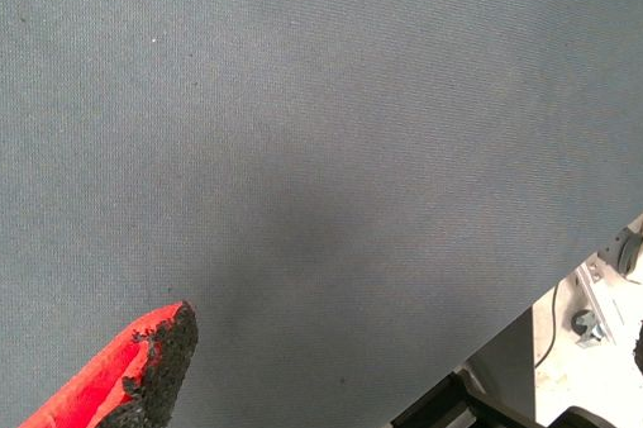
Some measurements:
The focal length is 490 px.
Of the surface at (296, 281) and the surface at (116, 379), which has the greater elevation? The surface at (116, 379)
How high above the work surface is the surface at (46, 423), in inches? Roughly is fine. ~4 inches
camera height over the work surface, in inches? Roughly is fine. ~7 inches
